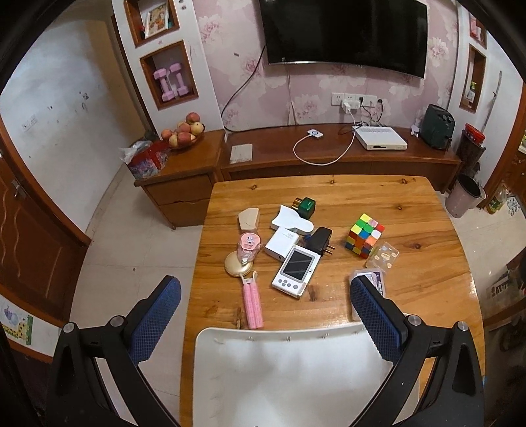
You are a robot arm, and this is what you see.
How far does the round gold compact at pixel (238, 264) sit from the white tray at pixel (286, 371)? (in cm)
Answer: Around 21.2cm
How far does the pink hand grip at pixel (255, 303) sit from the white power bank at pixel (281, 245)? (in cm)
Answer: Around 11.9cm
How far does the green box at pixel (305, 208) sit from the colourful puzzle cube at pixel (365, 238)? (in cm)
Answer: Around 13.8cm
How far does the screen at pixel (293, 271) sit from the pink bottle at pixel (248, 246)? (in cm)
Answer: Around 9.6cm
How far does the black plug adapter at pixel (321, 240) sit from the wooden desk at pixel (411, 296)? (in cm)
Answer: Around 22.3cm
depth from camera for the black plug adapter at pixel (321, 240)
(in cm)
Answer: Around 37.4cm
